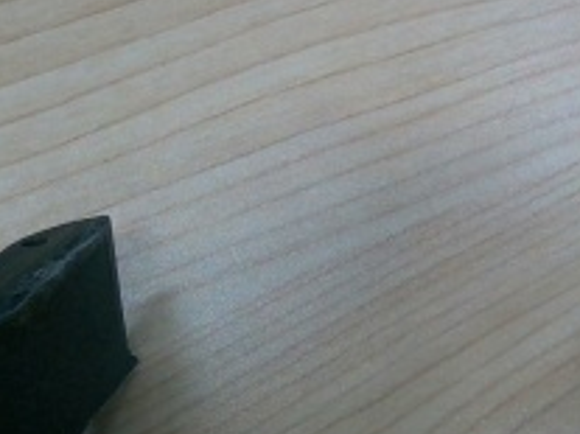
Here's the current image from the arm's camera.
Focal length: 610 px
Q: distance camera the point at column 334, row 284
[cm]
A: 11.3cm
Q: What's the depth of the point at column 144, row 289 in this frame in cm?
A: 11.6cm
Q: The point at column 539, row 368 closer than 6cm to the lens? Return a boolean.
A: false
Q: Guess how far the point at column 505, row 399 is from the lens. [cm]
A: 10.2cm
